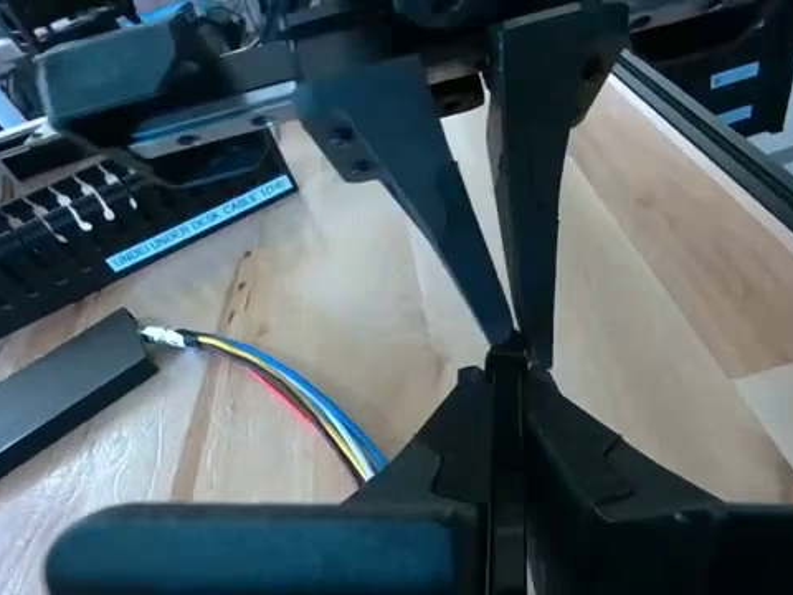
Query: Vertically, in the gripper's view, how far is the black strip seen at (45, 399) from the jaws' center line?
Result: Down by 6.0 centimeters.
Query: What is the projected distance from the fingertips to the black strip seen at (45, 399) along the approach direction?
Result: 9.9 centimeters.
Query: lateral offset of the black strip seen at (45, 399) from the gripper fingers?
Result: Left by 18.1 centimeters.
